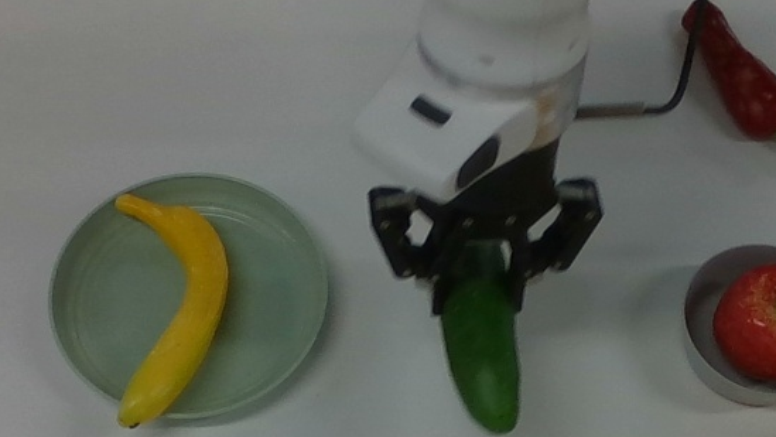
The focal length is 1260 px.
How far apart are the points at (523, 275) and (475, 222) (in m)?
0.071
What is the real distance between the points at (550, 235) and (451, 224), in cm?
7.9
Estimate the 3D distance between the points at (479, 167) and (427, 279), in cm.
17.1
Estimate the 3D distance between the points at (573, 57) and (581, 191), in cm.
14.2
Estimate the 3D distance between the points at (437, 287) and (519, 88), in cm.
20.3
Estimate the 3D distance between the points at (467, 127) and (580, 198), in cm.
14.7
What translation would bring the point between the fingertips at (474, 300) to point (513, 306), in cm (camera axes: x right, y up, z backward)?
2.5, -0.4, 1.1
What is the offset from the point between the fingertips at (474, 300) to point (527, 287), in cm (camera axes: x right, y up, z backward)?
3.4, 0.7, 1.7
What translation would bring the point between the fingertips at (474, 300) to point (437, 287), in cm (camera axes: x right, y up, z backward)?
-2.5, 0.7, 3.1
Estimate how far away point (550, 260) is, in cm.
78.1
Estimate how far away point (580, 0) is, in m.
0.584
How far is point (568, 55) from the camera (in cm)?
61.3
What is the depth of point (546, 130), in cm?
64.6
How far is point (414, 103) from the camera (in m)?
0.628
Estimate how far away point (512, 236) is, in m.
0.749
